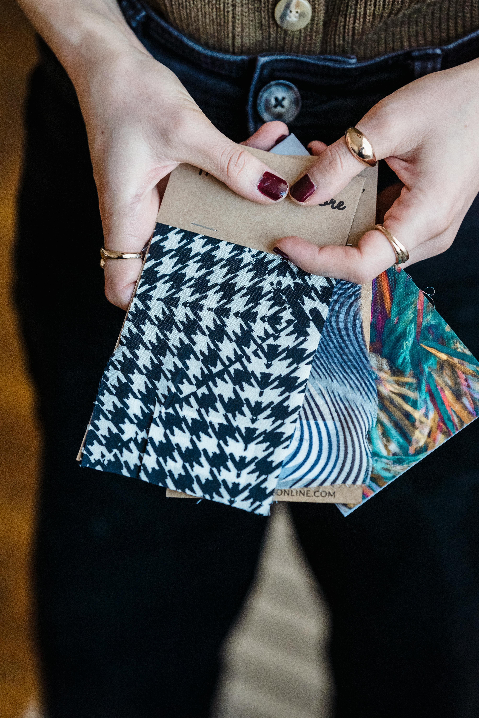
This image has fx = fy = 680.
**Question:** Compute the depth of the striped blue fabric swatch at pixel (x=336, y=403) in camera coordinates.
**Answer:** 11.3 inches from the camera.

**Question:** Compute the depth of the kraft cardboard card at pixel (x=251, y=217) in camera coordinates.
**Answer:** 11.4 inches from the camera.

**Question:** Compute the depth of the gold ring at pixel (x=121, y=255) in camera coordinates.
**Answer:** 11.9 inches from the camera.

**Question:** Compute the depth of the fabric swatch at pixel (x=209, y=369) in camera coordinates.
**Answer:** 11.2 inches from the camera.

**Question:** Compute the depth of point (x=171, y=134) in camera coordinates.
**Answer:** 11.3 inches from the camera.

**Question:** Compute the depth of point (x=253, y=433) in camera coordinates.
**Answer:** 11.0 inches from the camera.

